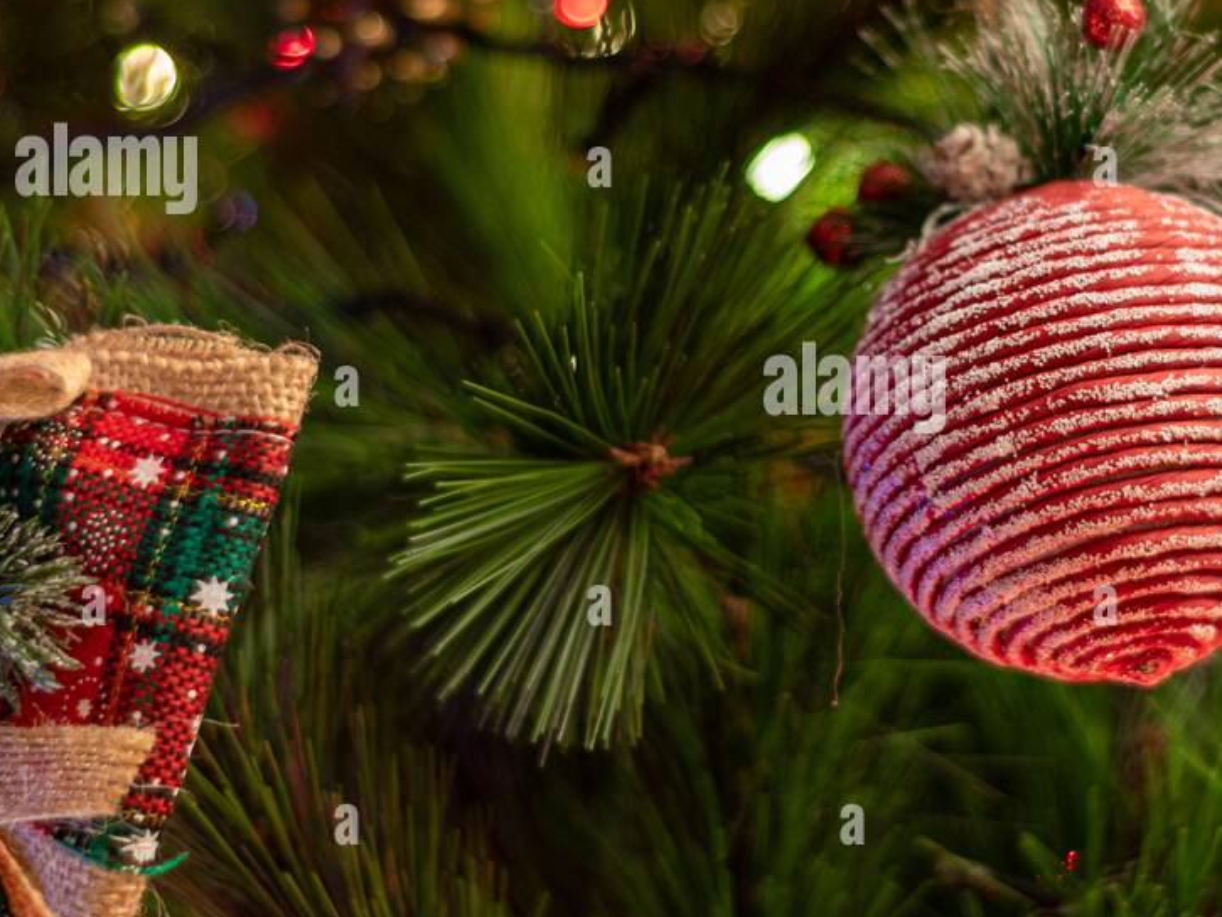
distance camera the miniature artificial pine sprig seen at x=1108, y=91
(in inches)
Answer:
22.0 inches.
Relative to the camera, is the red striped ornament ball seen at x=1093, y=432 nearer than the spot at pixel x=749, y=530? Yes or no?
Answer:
Yes.
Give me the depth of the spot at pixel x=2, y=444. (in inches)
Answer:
19.5 inches.
